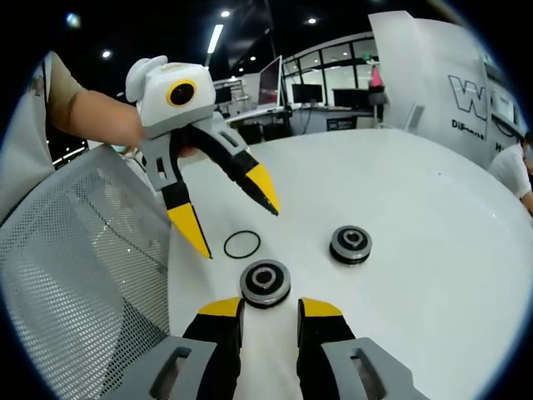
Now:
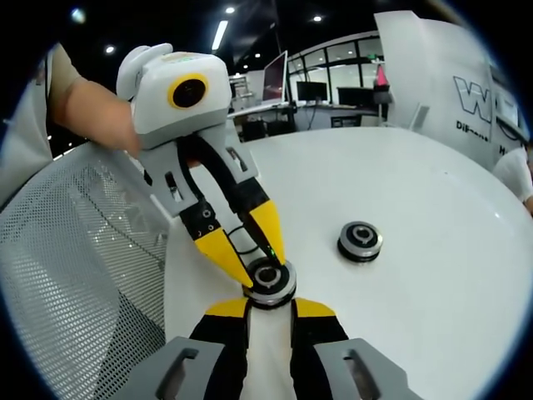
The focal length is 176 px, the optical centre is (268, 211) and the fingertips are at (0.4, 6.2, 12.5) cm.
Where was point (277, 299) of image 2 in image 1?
[273, 299]
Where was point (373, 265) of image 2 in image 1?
[364, 266]
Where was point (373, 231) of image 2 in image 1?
[363, 234]
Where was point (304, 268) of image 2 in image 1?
[297, 270]
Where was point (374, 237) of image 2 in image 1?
[364, 241]
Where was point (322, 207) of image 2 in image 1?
[315, 212]
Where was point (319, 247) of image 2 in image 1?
[312, 250]
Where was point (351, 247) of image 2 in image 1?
[342, 251]
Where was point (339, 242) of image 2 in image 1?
[330, 245]
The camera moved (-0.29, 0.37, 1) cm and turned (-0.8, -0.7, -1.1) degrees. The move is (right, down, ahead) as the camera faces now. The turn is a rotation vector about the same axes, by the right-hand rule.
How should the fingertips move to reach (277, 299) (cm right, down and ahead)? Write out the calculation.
In image 1: (273, 299)
Lens distortion: small
Without the rotation = (273, 299) rotated by (0.8, 0.7, 1.1) degrees = (273, 296)
Shift in x = 273 - 277 = -4 px, too small to triangulate
Estimated depth ≈ 11.0 cm
Right of the camera ≈ 0.6 cm
Down from the camera ≈ 6.0 cm
Offset = (right, down, depth) - fingertips = (0.6, 6.0, 11.0) - (0.4, 6.2, 12.5) = (0.2, -0.2, -1.5) cm
Between the fingers? yes
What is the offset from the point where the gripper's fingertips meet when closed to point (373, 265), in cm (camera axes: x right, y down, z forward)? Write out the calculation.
In image 1: (364, 266)
Lens distortion: too large to triangulate
Estimated depth ≈ 13.5 cm
Right of the camera ≈ 9.6 cm
Down from the camera ≈ 4.9 cm
Offset = (right, down, depth) - fingertips = (9.6, 4.9, 13.5) - (0.4, 6.2, 12.5) = (9.2, -1.3, 1.0) cm
Between the fingers? no
